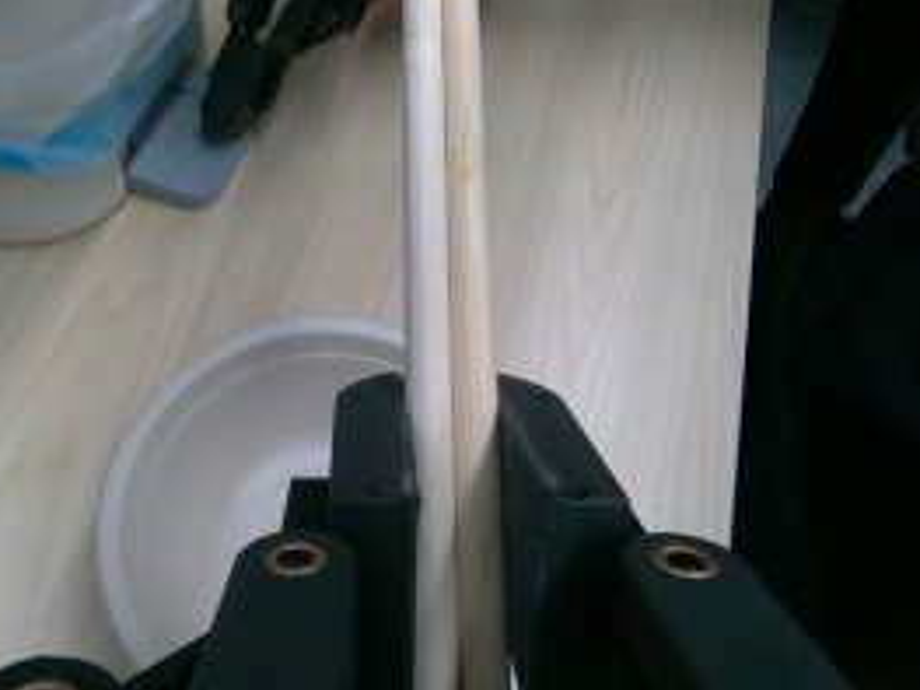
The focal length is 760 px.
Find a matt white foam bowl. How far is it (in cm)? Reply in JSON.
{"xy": [232, 429], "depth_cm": 25.6}
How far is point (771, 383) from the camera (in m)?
0.37
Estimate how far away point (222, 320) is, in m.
0.30
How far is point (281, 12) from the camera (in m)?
0.29
